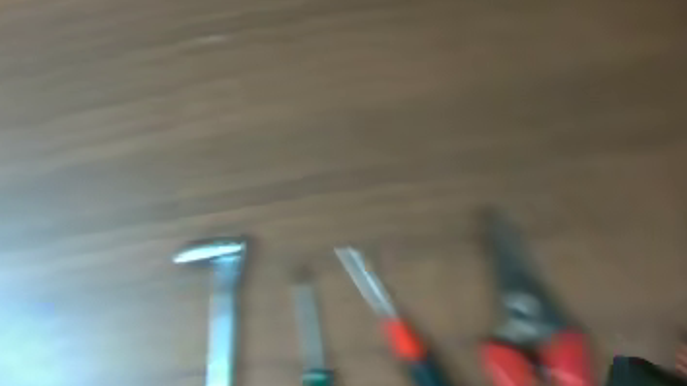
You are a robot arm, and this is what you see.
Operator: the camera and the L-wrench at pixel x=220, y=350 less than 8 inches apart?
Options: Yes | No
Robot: No
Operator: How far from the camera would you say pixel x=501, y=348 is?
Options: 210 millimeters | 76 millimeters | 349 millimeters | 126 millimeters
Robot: 349 millimeters
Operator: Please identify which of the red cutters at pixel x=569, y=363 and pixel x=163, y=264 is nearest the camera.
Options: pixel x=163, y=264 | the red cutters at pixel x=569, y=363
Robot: the red cutters at pixel x=569, y=363
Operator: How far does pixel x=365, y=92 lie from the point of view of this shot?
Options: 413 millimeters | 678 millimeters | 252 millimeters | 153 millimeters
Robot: 413 millimeters
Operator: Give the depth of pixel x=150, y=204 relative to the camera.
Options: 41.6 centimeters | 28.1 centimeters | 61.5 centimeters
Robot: 41.6 centimeters
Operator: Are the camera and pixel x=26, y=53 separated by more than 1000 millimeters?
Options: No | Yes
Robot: No
